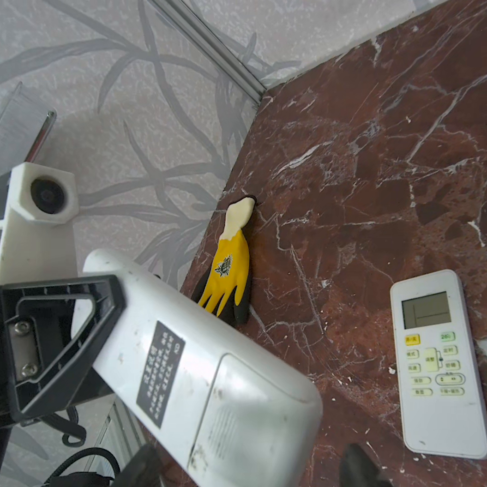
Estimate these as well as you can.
### What forward advance puts the fingertips level with the held remote located at (198, 374), in cm?
Looks like 2.3 cm.

### sideways offset the held remote located at (198, 374) vs gripper
Give it in cm.
1.6 cm left, more or less.

### Is the held remote located at (198, 374) higher or lower than the gripper's aim point in the wrist camera, and by what distance, in cm?
Roughly 0.9 cm up.

